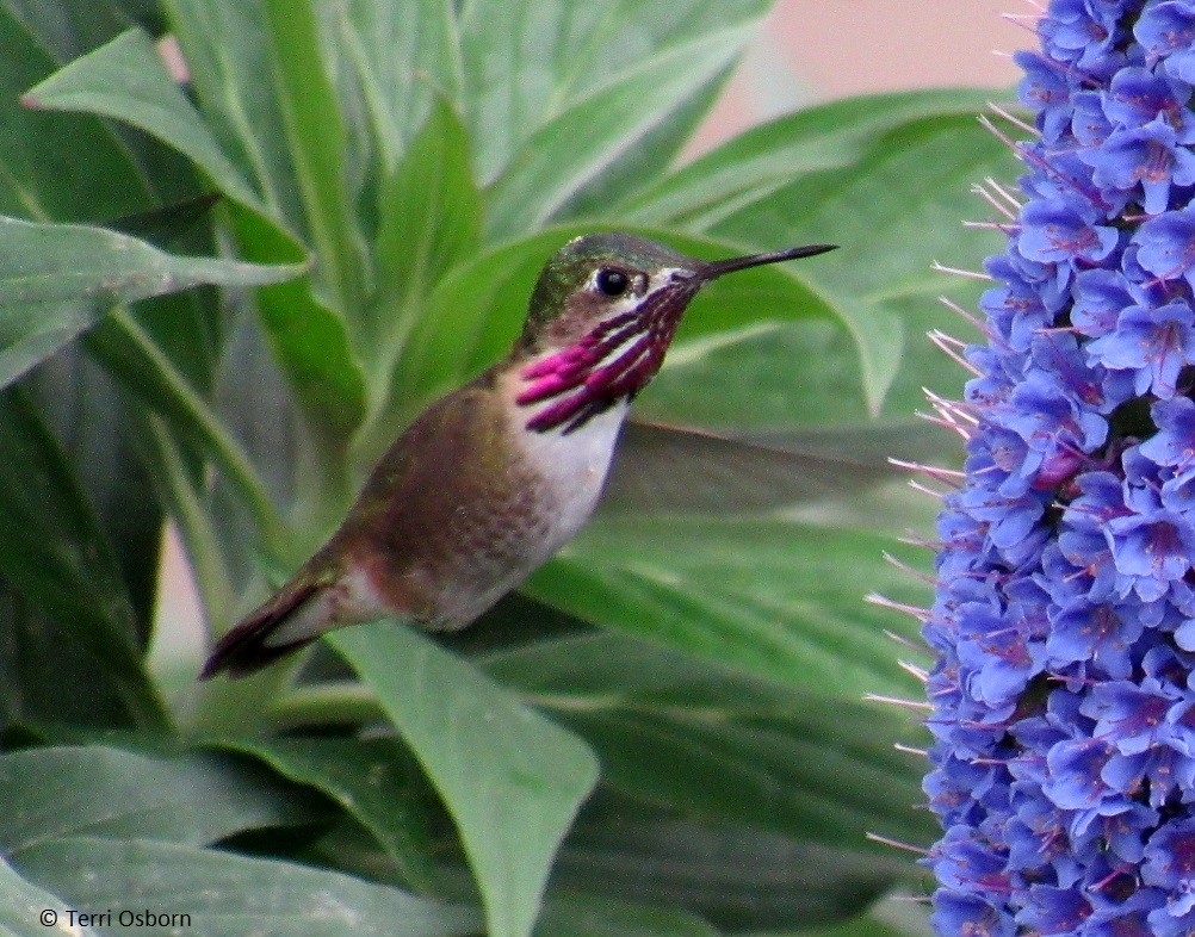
Looking at the hummingbird at x=496, y=458, how wide is it?
a) 0.087 m b) 0.042 m c) 0.020 m d) 0.010 m

c

Quick one: depth of the hummingbird at x=496, y=458?
a) 0.287 m b) 0.537 m

a

Tell me the actual length of the hummingbird at x=496, y=458.
a) 0.044 m b) 0.077 m c) 0.135 m

b

